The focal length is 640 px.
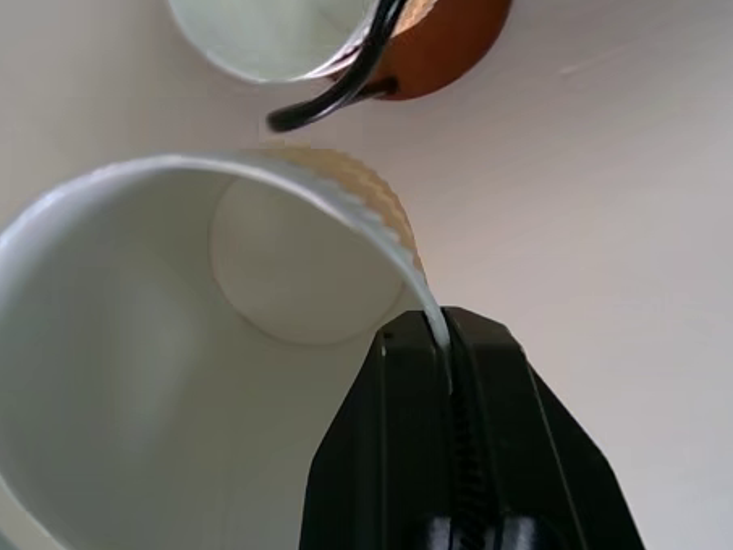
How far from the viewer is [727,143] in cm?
27.1

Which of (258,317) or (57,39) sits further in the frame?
(57,39)

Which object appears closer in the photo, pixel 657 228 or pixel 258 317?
pixel 258 317

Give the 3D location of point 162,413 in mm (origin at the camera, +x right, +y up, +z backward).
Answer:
(-40, -27, -126)

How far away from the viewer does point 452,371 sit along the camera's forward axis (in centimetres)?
7.8

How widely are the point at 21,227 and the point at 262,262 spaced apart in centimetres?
8.3

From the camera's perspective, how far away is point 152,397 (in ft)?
0.416

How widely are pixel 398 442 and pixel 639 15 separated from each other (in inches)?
10.12

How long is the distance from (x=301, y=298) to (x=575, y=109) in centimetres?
18.2

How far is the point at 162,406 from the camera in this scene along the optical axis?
12.7 cm

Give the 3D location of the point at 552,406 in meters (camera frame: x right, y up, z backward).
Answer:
(0.020, -0.014, -0.070)

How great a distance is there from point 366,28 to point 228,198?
0.069 m

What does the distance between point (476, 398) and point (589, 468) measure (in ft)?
0.043

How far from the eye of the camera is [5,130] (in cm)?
40.2

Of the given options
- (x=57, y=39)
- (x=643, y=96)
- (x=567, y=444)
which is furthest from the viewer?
(x=57, y=39)

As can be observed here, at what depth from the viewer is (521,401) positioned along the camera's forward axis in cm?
6.8

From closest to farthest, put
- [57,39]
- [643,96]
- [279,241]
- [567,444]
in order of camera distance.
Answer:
[567,444], [279,241], [643,96], [57,39]

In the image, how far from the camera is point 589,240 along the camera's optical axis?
30.8cm

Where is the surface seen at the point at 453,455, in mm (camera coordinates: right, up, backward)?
(9, -19, -69)

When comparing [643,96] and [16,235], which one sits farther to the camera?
[643,96]

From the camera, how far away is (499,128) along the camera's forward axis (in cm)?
30.0

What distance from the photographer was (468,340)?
0.251 ft

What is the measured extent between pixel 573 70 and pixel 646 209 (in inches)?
2.84
